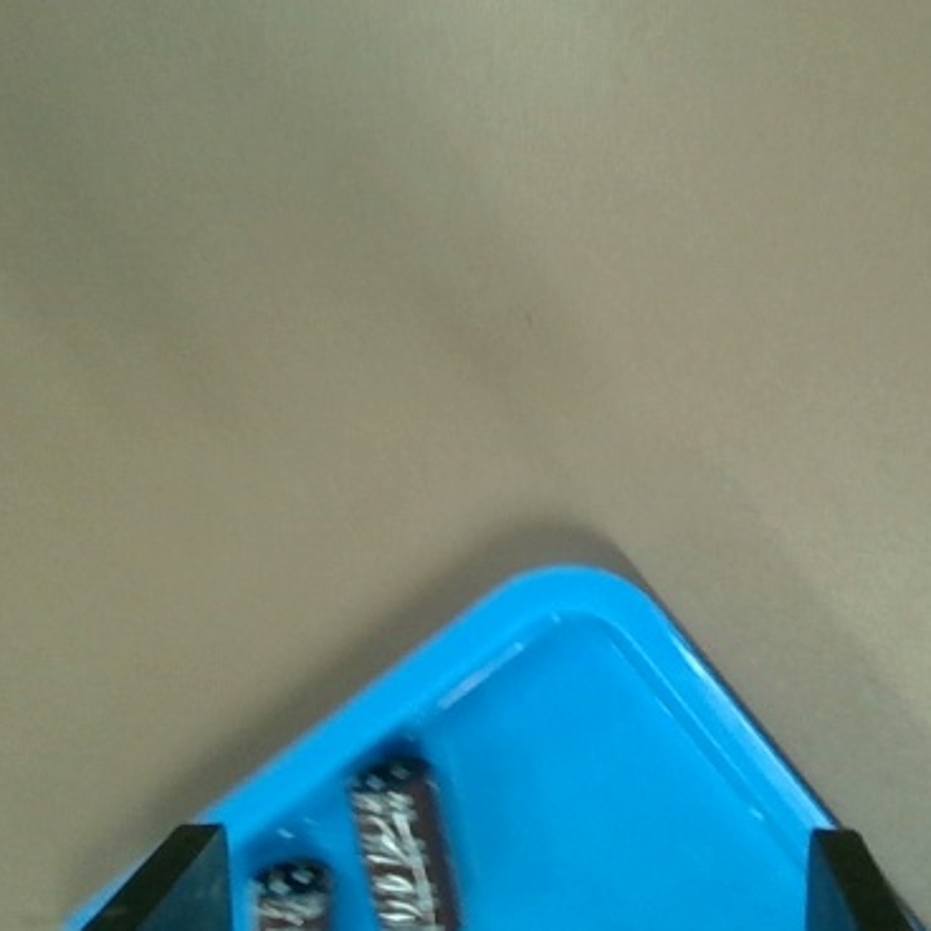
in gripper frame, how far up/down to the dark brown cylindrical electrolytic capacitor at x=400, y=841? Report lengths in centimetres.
down by 6.4 centimetres
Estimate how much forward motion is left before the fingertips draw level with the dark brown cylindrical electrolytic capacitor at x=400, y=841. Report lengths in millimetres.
162 millimetres
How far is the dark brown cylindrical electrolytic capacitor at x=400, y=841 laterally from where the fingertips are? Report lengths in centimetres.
left by 5.0 centimetres
